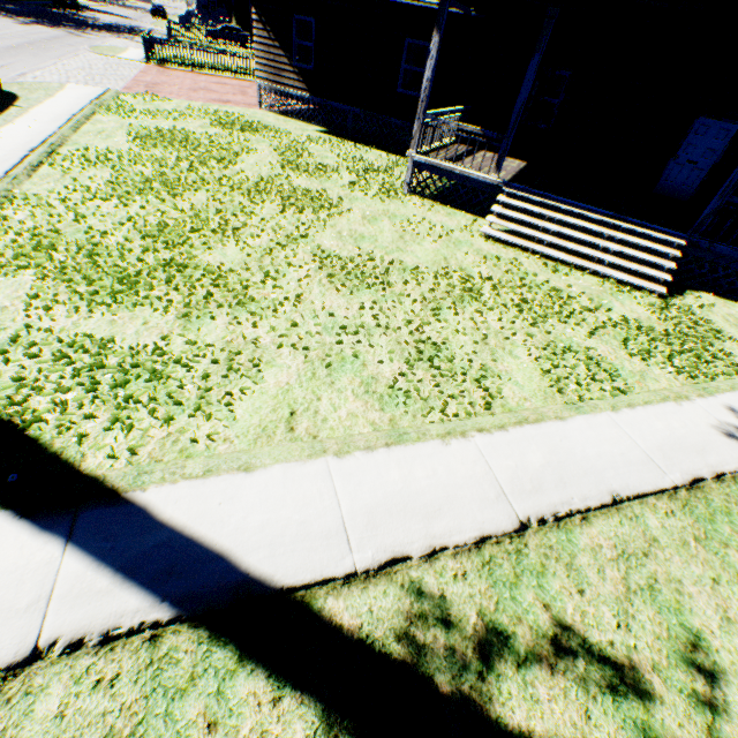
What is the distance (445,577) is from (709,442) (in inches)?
176

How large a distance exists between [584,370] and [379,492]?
4.27 metres

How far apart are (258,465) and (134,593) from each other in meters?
1.36

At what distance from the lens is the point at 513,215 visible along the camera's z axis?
966cm

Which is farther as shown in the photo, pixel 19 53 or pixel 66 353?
pixel 19 53

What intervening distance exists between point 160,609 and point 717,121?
56.6ft

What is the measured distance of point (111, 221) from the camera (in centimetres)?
721

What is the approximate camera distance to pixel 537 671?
283cm

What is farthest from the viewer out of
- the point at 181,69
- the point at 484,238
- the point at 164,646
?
the point at 181,69

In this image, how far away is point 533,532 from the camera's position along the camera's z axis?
3.67 meters

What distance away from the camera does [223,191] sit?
365 inches

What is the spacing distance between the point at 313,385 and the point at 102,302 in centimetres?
336

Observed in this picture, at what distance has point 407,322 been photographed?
6.17m

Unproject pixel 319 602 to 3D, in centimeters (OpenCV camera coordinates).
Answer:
(-39, 186, 294)

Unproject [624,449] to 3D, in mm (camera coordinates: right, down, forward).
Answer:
(3266, 1025, 4719)

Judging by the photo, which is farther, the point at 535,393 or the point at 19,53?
the point at 19,53

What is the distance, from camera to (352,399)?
15.6 ft

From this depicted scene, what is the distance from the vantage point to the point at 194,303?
571 centimetres

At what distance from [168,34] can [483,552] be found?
48334mm

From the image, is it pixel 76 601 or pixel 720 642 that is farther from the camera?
pixel 720 642

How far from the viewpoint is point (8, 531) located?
2977 millimetres

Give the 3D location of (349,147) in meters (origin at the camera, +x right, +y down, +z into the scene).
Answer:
(-0.76, -8.87, 14.74)

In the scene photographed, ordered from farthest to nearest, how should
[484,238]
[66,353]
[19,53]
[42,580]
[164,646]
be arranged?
1. [19,53]
2. [484,238]
3. [66,353]
4. [42,580]
5. [164,646]
